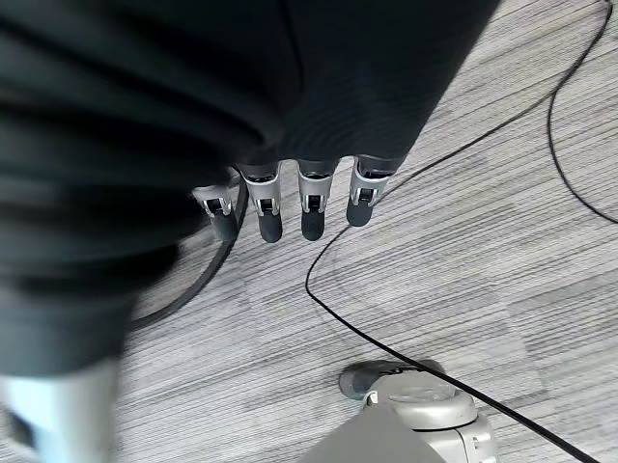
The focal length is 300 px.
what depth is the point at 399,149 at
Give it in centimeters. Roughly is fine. 9 cm or so.
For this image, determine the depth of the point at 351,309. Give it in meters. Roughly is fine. Depth: 0.61 m.
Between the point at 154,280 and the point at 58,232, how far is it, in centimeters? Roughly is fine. About 4 cm.
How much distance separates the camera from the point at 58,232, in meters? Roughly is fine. It's about 0.08 m away.
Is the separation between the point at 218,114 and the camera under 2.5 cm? No.
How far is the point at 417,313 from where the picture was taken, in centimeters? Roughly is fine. 59 cm from the camera.
